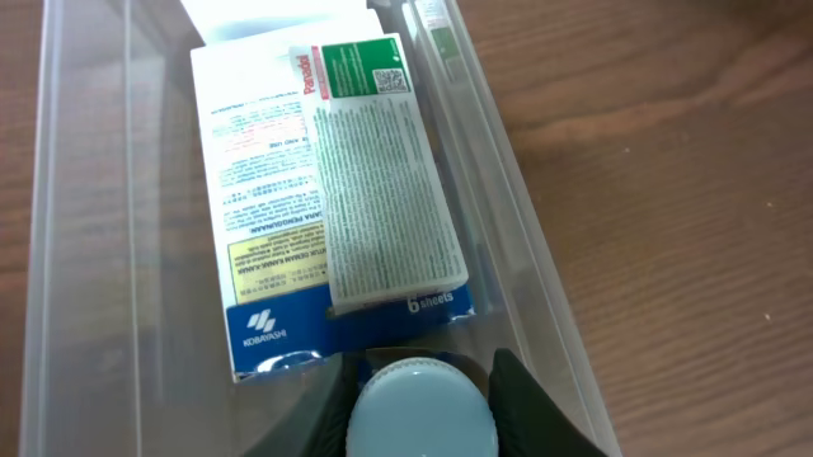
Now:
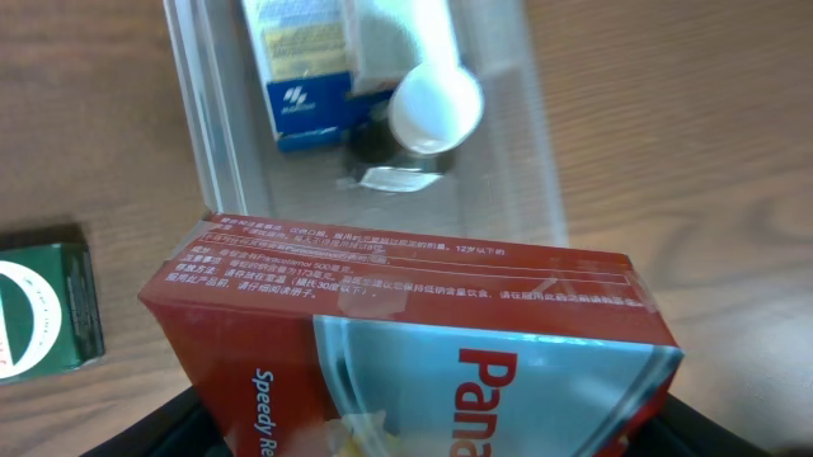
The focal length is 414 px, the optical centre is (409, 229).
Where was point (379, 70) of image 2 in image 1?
[358, 289]
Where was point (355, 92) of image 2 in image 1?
[336, 311]
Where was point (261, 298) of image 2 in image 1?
moved
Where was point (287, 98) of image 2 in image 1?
[252, 325]
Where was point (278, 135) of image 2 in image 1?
[237, 376]
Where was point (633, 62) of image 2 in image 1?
[715, 218]
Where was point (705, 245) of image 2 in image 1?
out of view
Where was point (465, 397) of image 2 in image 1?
moved
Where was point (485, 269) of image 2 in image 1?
moved
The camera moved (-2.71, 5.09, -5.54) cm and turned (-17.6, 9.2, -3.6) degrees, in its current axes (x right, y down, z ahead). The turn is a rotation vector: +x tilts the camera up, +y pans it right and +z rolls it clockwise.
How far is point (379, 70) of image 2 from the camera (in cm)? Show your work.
Same point in image 1: (358, 289)
Lens distortion: small
Without the rotation = (358, 289) rotated by (17.6, -9.2, 3.6) degrees = (288, 155)
Disparity in x = 288 - 379 = -91 px
Pixels from centre = 288 - 409 = -121 px
Depth = (focal length * move right - pixels from centre * move ahead) / disparity = (414 * (-2.71) - (-121) * (-5.54)) / (-91) = (-1121.94 - 670.34) / (-91) = -1792.28 / (-91) = 19.7 cm
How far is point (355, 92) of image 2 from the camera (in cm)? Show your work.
Same point in image 1: (336, 311)
Lens distortion: small
Without the rotation = (336, 311) rotated by (17.6, -9.2, 3.6) degrees = (264, 176)
Disparity in x = 264 - 355 = -91 px
Pixels from centre = 264 - 409 = -145 px
Depth = (focal length * move right - pixels from centre * move ahead) / disparity = (414 * (-2.71) - (-145) * (-5.54)) / (-91) = (-1121.94 - 803.3) / (-91) = -1925.24 / (-91) = 21.2 cm
